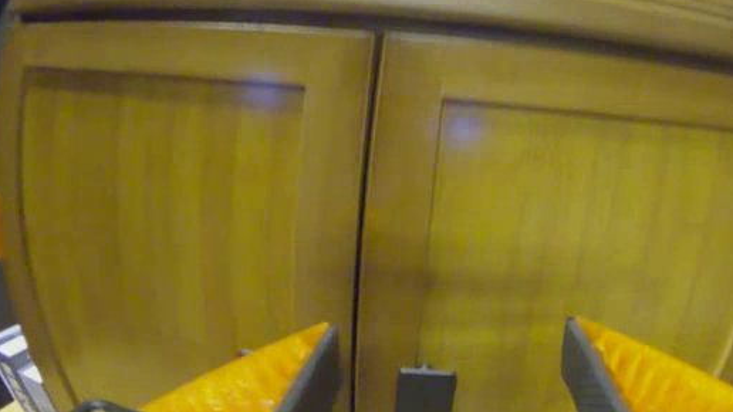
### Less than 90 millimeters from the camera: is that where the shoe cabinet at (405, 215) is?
No

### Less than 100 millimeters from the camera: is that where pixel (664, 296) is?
No

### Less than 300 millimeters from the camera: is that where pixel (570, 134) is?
Yes

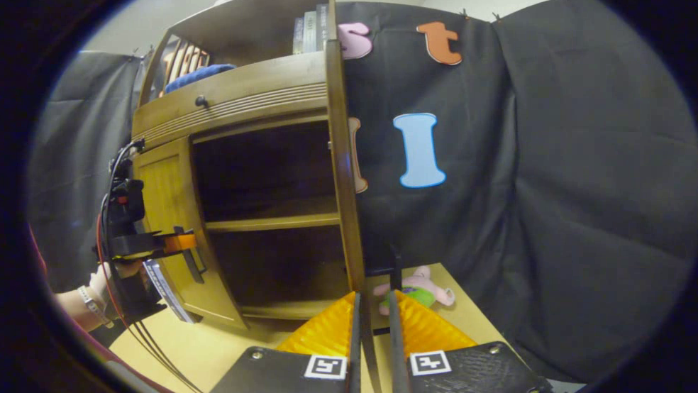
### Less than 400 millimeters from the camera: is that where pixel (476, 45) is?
No

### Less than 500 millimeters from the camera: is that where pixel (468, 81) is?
No

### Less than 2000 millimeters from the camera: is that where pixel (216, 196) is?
Yes

